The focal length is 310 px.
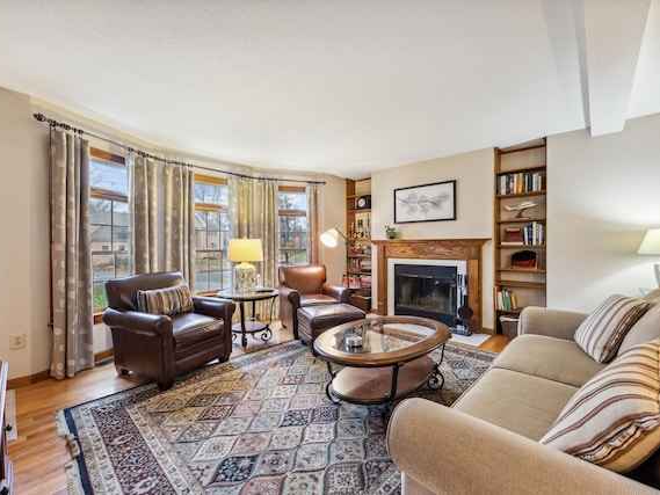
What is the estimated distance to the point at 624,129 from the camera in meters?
3.15

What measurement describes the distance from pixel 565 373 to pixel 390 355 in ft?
2.95

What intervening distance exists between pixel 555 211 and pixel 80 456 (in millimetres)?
4571

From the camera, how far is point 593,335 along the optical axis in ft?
6.06

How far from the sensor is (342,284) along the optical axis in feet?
17.5

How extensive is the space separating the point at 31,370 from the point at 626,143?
5863mm

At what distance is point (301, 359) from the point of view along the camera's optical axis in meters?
2.98

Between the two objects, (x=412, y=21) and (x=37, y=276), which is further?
(x=37, y=276)

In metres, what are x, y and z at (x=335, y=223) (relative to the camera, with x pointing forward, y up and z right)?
(5.36, 0.42, 0.10)

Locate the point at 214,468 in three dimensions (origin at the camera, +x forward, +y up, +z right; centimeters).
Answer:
(157, -113, -59)

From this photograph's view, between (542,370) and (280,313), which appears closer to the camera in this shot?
(542,370)

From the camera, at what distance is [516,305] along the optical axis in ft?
12.7

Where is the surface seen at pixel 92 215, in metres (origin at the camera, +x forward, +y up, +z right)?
(3.08, 0.33, -2.41)

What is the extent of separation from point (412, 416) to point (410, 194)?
13.1 feet

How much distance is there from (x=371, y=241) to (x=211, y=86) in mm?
3316

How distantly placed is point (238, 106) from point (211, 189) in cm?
182

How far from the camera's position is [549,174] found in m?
3.54

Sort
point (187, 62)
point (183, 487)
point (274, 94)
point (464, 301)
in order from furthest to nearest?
point (464, 301) > point (274, 94) > point (187, 62) > point (183, 487)

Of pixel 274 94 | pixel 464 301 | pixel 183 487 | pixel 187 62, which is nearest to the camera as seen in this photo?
pixel 183 487

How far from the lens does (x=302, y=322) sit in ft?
11.0

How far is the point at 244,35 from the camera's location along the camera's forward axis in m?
1.77

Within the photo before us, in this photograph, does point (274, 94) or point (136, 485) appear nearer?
point (136, 485)

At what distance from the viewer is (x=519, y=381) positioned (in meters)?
1.55
